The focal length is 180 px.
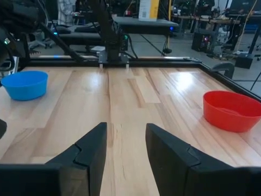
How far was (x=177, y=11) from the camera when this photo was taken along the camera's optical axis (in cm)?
487.8

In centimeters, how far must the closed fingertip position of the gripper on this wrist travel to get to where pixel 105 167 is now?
19.4

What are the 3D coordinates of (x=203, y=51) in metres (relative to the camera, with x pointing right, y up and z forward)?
(1.772, 1.131, 4.521)

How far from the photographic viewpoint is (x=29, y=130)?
0.338 m

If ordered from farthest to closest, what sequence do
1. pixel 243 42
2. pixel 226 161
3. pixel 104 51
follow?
pixel 243 42, pixel 104 51, pixel 226 161

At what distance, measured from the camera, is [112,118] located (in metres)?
0.398

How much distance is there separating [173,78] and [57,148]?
1.569ft

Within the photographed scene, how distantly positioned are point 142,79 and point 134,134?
30.9cm

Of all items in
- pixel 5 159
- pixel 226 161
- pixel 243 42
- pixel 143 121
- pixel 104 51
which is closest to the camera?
pixel 5 159

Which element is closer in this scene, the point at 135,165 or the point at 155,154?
the point at 155,154

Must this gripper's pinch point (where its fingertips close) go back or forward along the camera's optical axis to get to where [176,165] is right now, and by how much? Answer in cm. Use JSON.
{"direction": "back", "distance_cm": 4.1}

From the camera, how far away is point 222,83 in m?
0.635

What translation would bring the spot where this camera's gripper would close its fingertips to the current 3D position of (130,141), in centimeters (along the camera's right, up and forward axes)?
(0.0, -6.3, 22.6)

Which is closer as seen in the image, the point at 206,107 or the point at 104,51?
the point at 206,107

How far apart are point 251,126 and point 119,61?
0.500 meters

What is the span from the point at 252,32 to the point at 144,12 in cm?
397.0

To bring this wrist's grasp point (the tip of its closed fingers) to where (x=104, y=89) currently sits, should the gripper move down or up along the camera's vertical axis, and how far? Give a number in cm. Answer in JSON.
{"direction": "up", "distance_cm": 4.3}

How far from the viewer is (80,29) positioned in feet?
3.721

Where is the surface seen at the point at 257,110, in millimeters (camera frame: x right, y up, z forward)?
(268, -27, 398)

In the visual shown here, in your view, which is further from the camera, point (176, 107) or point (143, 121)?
point (176, 107)

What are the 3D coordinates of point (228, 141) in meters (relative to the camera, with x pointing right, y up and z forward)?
(0.188, -0.085, 0.358)

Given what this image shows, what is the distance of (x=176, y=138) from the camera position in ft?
0.280

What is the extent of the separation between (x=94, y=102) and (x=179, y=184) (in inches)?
16.08

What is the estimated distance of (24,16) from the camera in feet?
0.806

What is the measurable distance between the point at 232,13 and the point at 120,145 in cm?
469.0

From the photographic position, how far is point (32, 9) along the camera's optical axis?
25.4 centimetres

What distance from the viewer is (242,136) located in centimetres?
37.7
